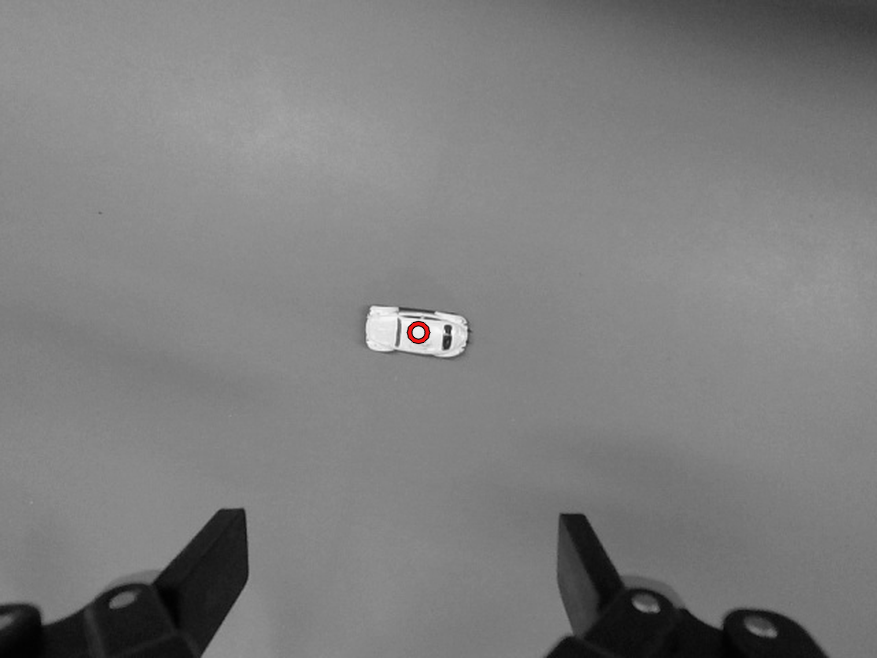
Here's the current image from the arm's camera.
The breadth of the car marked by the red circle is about 1.7 inches.
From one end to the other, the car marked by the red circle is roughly 4.3 inches.
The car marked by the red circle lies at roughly 20.9 inches from the camera.
